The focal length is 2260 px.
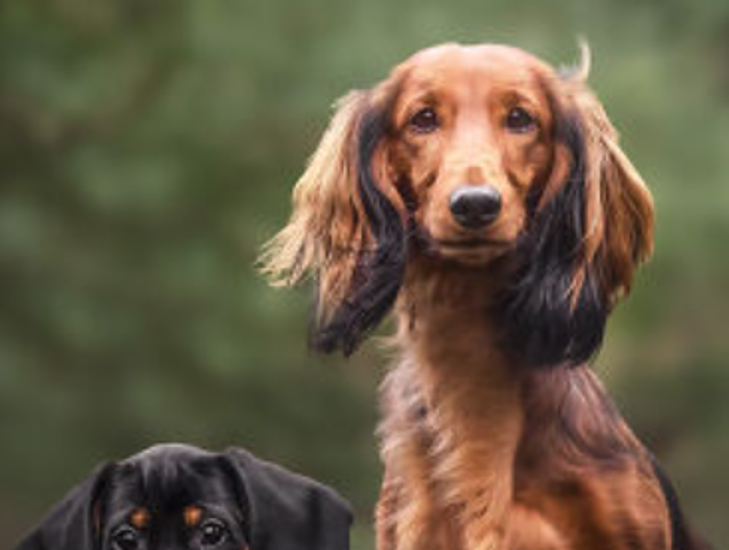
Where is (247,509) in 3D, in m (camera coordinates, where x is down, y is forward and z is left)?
(0.49, 4.76, 0.25)

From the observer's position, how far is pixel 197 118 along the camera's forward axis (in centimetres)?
1097

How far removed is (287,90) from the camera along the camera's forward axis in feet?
36.3

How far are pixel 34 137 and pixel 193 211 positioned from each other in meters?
0.89

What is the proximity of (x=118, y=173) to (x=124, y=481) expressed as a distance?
625 centimetres

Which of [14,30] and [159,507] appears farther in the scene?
[14,30]

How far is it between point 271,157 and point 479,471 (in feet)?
21.3

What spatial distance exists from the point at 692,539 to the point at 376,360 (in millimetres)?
7340

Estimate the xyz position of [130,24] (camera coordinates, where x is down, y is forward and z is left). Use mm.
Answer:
(-1205, 10987, 1129)

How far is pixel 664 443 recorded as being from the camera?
1438 cm

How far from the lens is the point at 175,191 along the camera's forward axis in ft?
36.9

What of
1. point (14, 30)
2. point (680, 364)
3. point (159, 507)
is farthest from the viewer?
point (680, 364)

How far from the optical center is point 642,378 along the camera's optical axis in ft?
45.5

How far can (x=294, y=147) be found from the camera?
11.1 meters

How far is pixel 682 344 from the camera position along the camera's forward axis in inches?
550

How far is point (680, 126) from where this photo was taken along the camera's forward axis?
1184 centimetres

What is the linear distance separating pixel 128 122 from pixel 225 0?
762 mm

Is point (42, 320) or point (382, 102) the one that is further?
point (42, 320)

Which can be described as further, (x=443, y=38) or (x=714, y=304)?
(x=714, y=304)

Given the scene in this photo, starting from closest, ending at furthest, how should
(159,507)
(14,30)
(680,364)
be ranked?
(159,507)
(14,30)
(680,364)

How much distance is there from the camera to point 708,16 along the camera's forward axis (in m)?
12.8

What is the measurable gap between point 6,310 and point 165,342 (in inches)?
35.1

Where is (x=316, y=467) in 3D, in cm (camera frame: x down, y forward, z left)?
(105, 1228, 26)
